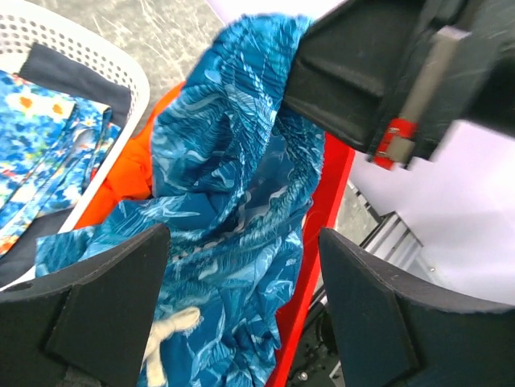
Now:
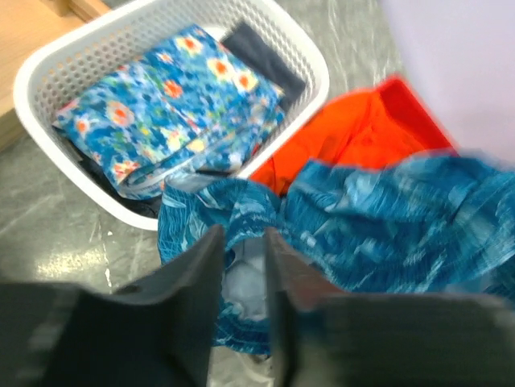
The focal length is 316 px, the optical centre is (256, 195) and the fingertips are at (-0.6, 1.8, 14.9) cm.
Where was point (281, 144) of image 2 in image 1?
[113, 164]
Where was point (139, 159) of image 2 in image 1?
out of view
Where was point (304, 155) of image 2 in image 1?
[141, 167]
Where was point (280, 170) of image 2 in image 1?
[120, 189]
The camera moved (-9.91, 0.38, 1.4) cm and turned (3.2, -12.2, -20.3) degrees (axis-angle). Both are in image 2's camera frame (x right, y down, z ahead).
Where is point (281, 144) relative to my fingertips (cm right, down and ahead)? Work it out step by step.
Match in image 1: (113, 164)
Lens distortion: small
Corrected for the turn = (113, 164) rotated by (-3.2, 12.2, 20.3) degrees = (202, 150)
Shift in x = 202 - 281 = -79 px
Pixels from centre = 202 - 256 = -54 px
Depth = (focal length · move right - pixels from centre · move ahead) / shift = (316 · (-9.91) - (-54) · 1.4) / (-79) = (-3131.56 - (-75.6)) / (-79) = -3055.96 / (-79) = 38.7 cm
Right of the camera = (x - centre x) · depth / focal length = (281 - 256) · 38.7 / 316 = 3.1 cm
Down from the camera = (y - centre y) · depth / focal length = (144 - 195) · 38.7 / 316 = -6.2 cm
From the fingertips = (right, down, depth) - fingertips = (3.1, -6.2, 38.7) - (-0.6, 1.8, 14.9) = (3.7, -8.0, 23.8) cm
Would the fingertips close on that exact spot? no
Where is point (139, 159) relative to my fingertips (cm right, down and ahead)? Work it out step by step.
Match in image 1: out of view, so can't triangulate
Depth ≈ 34.0 cm
Right of the camera = (x - centre x) · depth / focal length = (139 - 256) · 34.0 / 316 = -12.6 cm
Down from the camera = (y - centre y) · depth / focal length = (159 - 195) · 34.0 / 316 = -3.9 cm
From the fingertips = (right, down, depth) - fingertips = (-12.6, -3.9, 34.0) - (-0.6, 1.8, 14.9) = (-12.0, -5.7, 19.1) cm
Would the fingertips close on that exact spot? no
